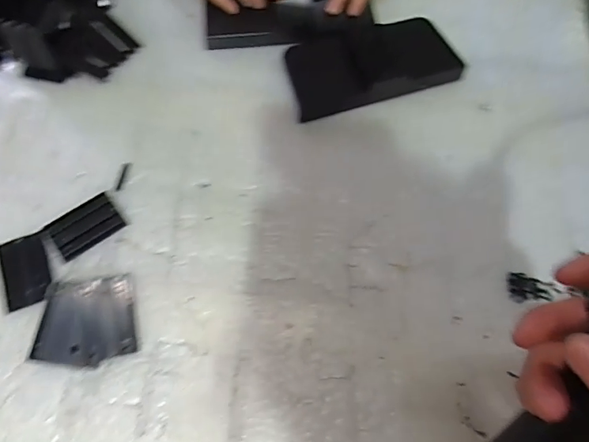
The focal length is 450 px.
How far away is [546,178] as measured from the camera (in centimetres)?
39.1

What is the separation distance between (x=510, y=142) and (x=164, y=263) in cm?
31.5

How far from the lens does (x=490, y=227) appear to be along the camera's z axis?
0.38 metres

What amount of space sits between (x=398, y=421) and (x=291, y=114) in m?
0.26

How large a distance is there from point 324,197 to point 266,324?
0.11 metres

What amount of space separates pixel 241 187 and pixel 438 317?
0.19 m

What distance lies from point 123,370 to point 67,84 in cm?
26.1

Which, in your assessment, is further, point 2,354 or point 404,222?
point 404,222

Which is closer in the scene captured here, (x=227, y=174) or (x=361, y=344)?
(x=361, y=344)

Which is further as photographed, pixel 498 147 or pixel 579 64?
pixel 579 64

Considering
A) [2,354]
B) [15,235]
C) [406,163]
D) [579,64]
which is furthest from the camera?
[579,64]

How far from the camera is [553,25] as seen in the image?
18.38 inches

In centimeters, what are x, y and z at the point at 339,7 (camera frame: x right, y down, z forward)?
(4.2, -20.2, 42.0)

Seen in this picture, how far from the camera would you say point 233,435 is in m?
0.30

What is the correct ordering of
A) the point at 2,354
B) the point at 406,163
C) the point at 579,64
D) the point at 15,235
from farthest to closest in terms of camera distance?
the point at 579,64
the point at 406,163
the point at 15,235
the point at 2,354

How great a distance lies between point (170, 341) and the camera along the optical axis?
1.040 feet

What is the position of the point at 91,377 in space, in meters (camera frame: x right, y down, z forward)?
(-0.138, 0.106, 0.299)

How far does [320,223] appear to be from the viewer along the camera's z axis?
360mm

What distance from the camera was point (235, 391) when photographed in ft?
1.01

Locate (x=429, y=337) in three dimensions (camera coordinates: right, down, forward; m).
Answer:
(0.101, 0.087, 0.337)

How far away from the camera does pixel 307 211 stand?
1.189 ft

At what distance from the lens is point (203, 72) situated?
0.41 metres

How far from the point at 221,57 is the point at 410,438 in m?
0.35
